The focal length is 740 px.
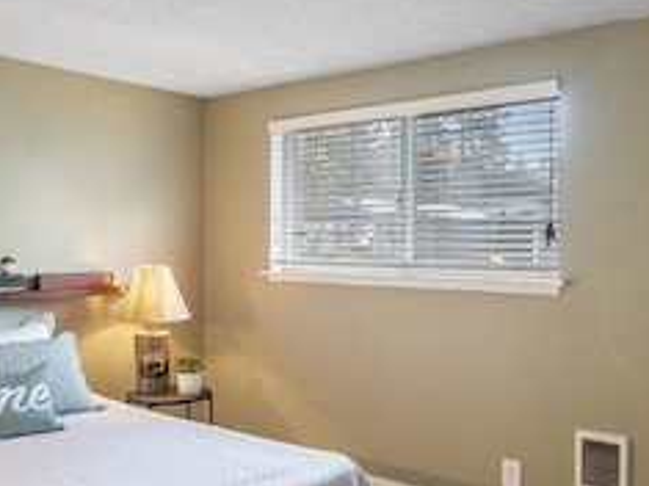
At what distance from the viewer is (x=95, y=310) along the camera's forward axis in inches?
167

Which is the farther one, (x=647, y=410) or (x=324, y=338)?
(x=324, y=338)

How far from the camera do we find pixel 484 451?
348cm

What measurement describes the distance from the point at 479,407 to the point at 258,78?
218cm

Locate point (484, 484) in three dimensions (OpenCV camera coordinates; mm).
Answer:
(781, 1154, 3476)

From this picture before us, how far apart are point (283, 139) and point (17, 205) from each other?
1.49m

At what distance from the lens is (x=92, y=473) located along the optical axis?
2579mm

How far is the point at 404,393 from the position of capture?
3.78m

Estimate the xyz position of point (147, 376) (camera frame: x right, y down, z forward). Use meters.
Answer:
(-0.95, 0.73, 4.12)

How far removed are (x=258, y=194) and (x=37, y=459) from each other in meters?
2.14

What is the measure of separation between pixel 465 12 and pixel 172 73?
71.3 inches

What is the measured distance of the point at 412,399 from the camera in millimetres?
3746

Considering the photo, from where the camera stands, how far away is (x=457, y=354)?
3579mm

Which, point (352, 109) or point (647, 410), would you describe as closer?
point (647, 410)

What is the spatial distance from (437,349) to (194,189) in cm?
198

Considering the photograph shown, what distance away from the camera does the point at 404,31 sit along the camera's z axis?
330 centimetres

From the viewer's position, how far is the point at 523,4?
2.90m

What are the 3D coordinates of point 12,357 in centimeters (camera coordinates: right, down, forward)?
(-133, 49, 329)

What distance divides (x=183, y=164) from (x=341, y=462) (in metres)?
2.53

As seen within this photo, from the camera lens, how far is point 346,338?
13.2ft
